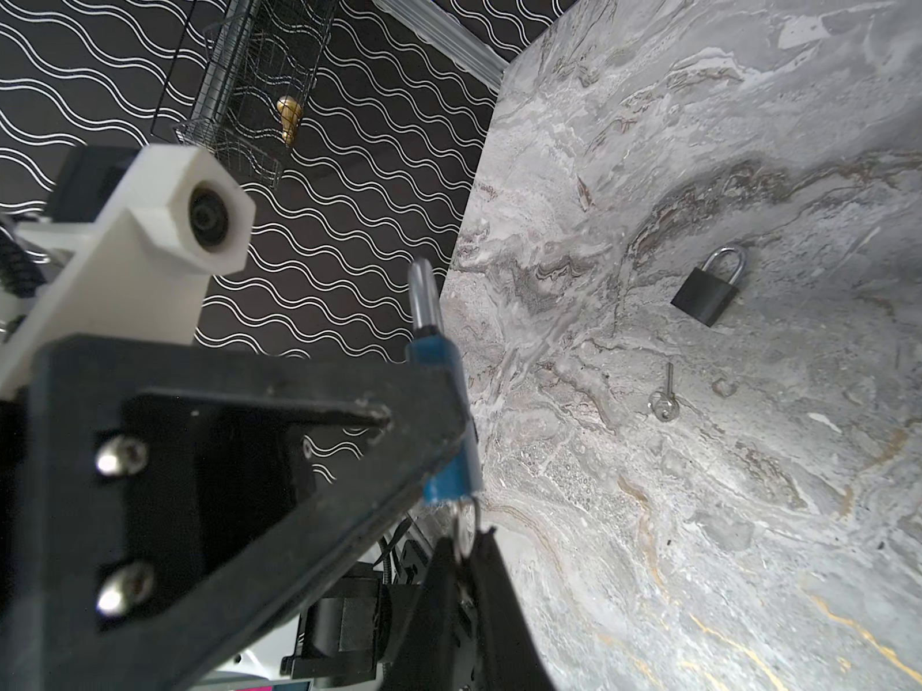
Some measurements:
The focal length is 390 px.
Q1. What's the along-axis gap between the gripper tips and the dark padlock at x=705, y=293?
A: 2 in
B: 4 in
C: 7 in
A1. C

Q2. Measure the sideways offset of the dark padlock at x=705, y=293 from the jaws.
A: left: 6 in
B: right: 6 in
A2. B

